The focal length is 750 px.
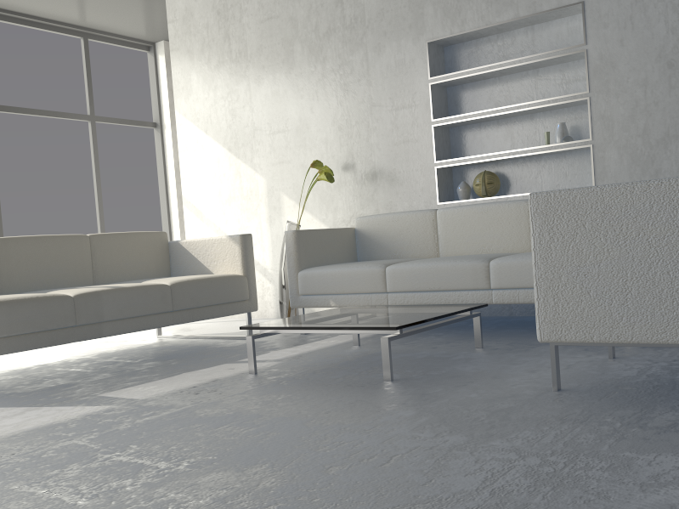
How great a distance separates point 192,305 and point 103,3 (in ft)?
10.5

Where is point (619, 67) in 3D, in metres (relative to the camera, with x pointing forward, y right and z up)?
(4.00, 1.45, 0.97)

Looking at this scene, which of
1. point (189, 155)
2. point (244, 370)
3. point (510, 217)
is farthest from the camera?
point (189, 155)

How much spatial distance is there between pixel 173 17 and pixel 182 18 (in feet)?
0.31

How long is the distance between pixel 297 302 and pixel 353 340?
2.31ft

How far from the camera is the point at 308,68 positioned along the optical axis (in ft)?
16.8

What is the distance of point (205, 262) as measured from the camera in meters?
4.35

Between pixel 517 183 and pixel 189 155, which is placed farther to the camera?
pixel 189 155

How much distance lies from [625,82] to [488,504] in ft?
10.5

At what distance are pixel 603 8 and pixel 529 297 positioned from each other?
166 centimetres

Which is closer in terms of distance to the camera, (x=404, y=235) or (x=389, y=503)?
(x=389, y=503)

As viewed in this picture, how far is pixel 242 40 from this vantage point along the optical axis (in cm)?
544

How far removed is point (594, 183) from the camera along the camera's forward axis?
13.4 ft

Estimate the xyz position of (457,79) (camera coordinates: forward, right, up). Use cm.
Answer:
(457, 70, 104)

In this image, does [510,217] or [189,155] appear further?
[189,155]

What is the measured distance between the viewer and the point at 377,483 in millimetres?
1513

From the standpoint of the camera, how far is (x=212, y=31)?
5.61m

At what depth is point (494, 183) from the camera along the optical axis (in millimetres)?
4511

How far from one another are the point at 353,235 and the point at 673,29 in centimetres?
204

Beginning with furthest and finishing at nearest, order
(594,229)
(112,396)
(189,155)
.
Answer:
(189,155)
(112,396)
(594,229)

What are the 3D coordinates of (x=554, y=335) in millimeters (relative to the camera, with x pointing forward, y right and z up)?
(2193, 619, -233)

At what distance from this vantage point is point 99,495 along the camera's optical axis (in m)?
1.55

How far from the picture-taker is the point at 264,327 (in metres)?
2.94
